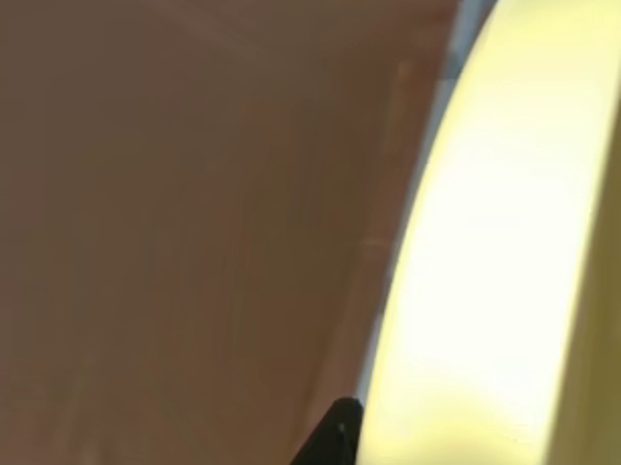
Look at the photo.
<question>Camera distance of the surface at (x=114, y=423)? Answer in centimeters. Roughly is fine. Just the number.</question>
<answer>57</answer>
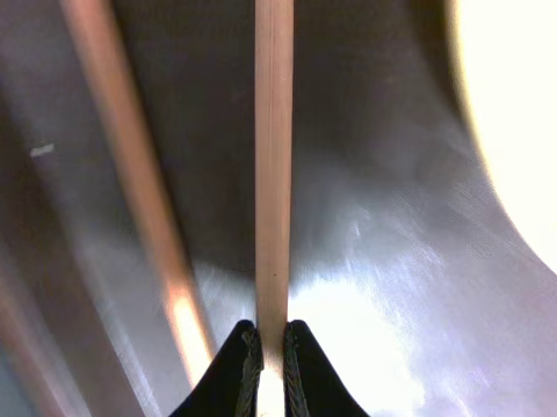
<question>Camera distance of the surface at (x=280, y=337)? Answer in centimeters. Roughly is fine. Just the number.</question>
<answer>9</answer>
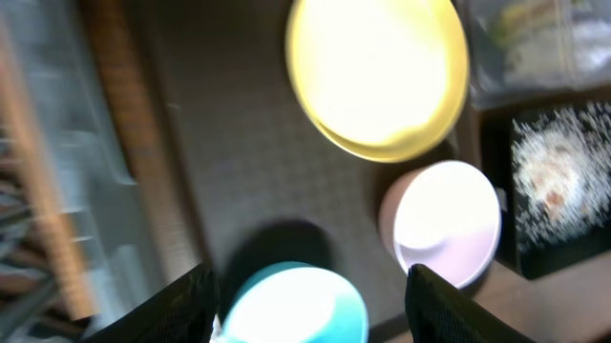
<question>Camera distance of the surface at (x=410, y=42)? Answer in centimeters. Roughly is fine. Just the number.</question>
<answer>31</answer>
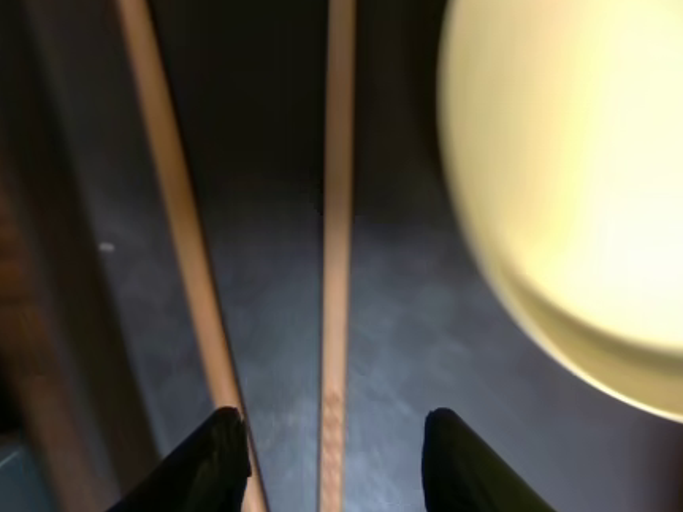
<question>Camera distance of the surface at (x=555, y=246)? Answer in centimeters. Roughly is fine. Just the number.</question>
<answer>16</answer>
